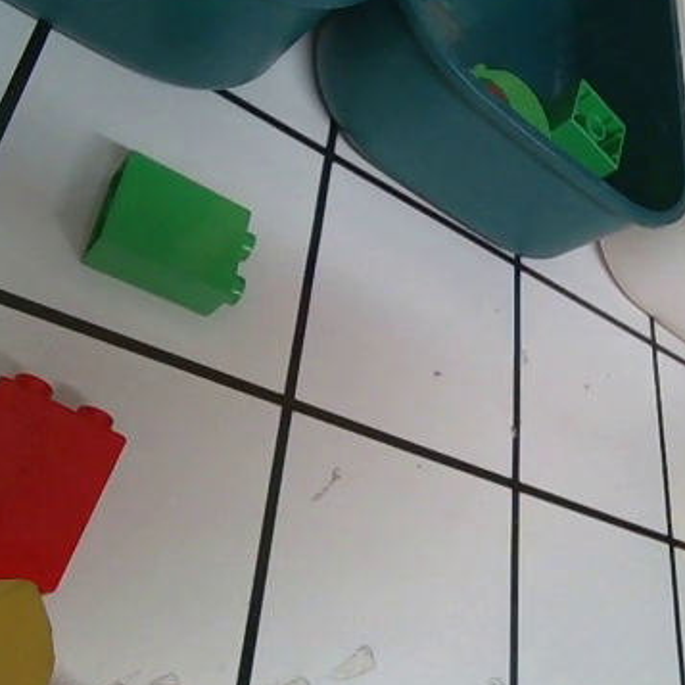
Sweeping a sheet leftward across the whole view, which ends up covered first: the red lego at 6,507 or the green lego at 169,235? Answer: the green lego
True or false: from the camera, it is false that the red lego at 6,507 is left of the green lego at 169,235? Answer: false
